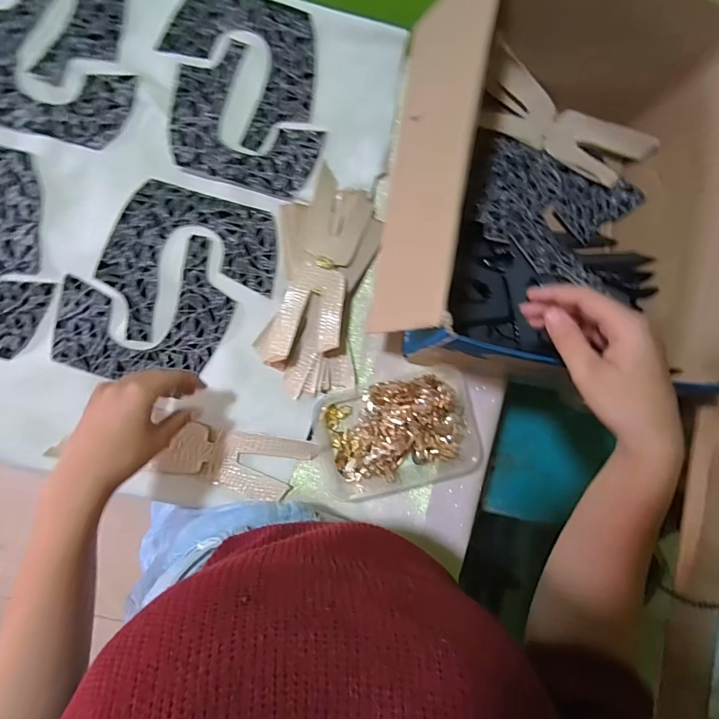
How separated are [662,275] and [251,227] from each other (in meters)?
0.461

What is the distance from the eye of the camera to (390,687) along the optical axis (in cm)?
17.7

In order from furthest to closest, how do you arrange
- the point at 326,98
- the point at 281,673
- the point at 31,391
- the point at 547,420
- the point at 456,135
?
the point at 547,420
the point at 326,98
the point at 31,391
the point at 456,135
the point at 281,673

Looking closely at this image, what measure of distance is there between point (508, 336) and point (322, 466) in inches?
10.37

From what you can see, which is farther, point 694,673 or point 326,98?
point 326,98

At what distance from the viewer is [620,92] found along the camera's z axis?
486mm

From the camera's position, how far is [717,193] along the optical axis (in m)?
0.414

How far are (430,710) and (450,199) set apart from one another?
1.070 feet

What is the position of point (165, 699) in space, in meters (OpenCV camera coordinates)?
(-0.075, 0.131, 0.161)

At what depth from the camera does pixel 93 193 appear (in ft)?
1.546

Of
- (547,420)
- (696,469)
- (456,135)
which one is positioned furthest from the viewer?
(547,420)

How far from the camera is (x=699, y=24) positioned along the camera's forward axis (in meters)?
0.397

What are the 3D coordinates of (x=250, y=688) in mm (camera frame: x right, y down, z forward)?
(-44, 132, 167)

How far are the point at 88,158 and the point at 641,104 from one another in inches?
25.33

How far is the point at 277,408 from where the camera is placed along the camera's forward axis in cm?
49.0

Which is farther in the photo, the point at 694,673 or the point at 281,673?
the point at 694,673

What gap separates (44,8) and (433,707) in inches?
29.30

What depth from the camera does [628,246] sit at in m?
0.503

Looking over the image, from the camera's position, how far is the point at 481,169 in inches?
19.10

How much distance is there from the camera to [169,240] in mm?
479

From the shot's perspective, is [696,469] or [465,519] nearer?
[696,469]

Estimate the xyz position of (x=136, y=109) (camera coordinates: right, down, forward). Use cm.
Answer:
(-26.1, -29.3, 48.9)

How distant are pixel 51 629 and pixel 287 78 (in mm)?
592
